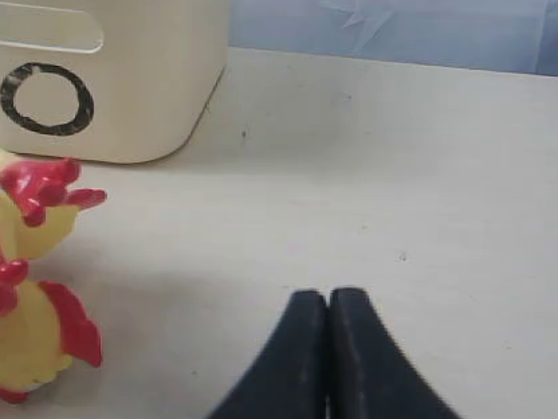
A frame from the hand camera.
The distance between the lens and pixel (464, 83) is 63.5 cm.
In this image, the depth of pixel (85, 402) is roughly 33.6 cm.
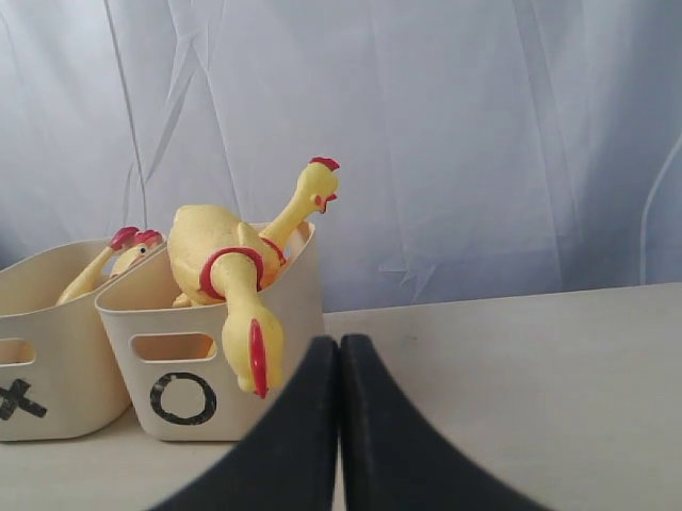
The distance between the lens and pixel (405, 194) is 78.7 cm.
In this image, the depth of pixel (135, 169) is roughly 84.4 cm.
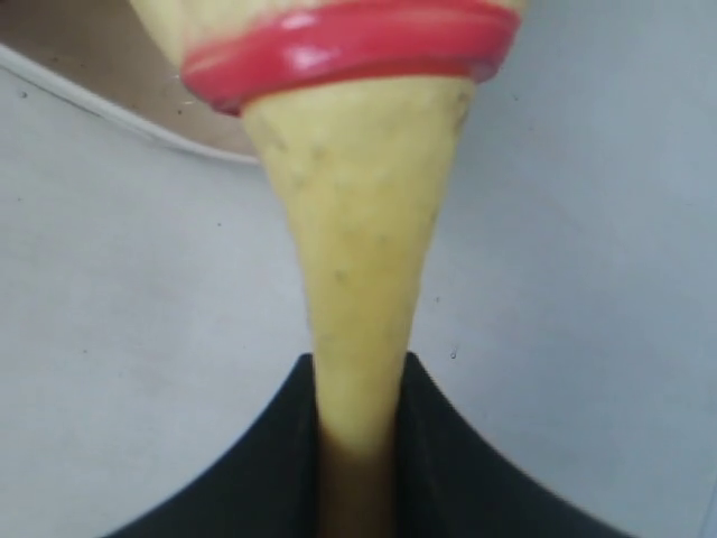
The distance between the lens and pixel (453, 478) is 7.1 cm.
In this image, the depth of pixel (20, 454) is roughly 23.5 cm.
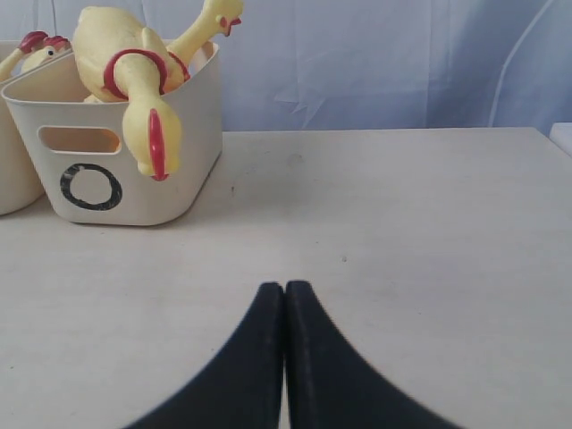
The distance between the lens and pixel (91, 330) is 36.2 cm.
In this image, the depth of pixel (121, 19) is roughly 42.5 cm.
